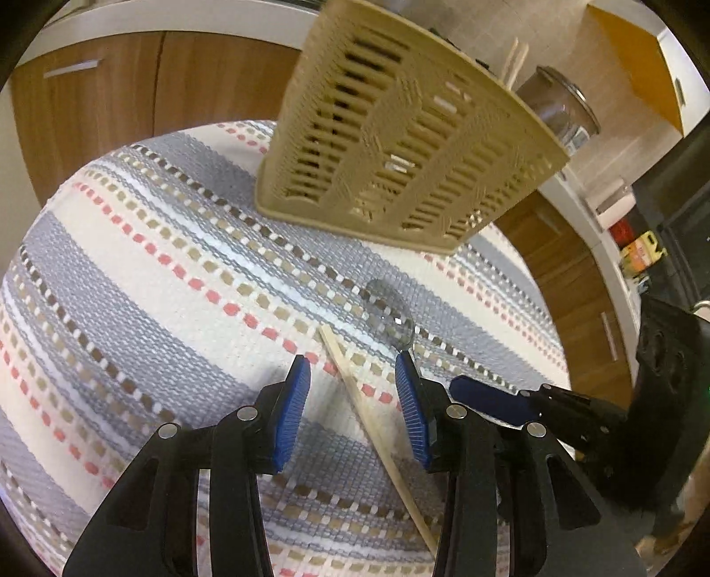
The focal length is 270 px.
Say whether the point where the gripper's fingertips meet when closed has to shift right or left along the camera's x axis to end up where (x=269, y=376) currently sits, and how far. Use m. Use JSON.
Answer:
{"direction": "left", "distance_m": 0.044}

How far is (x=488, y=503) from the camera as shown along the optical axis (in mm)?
43

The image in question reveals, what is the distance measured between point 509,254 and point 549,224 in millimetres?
368

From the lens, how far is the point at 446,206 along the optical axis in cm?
17.9

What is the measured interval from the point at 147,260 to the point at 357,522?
19.2 centimetres

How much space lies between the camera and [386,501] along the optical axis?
0.127 meters

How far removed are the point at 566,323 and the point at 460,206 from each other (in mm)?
748

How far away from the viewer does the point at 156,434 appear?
61 millimetres

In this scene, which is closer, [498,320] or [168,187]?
[168,187]

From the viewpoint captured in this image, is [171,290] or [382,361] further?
[382,361]

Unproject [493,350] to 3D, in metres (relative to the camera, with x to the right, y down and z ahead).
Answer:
(0.123, 0.051, 0.218)

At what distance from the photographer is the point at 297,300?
15.9cm

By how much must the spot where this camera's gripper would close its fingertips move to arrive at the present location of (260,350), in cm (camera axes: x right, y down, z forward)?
(-5.0, -0.5, 0.7)

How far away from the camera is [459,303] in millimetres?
222

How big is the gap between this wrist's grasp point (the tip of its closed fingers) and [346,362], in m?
0.025

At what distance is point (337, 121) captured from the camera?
0.116 meters

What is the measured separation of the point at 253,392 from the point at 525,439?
0.399ft

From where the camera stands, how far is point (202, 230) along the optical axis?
0.148 m

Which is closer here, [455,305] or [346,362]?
[346,362]

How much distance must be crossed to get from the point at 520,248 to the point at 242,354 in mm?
711

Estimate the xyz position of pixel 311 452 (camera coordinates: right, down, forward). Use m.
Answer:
(-0.023, 0.083, 0.125)

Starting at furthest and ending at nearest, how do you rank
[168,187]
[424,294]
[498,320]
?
[498,320] → [424,294] → [168,187]

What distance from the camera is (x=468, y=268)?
249mm

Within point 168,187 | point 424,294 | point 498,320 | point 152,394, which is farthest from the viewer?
point 498,320

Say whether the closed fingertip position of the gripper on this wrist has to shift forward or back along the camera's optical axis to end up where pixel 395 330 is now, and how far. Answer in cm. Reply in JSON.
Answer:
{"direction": "forward", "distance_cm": 5.0}

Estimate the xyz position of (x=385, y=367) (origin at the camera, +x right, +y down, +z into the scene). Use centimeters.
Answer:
(1.9, 4.6, 16.6)

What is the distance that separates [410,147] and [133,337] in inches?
7.03
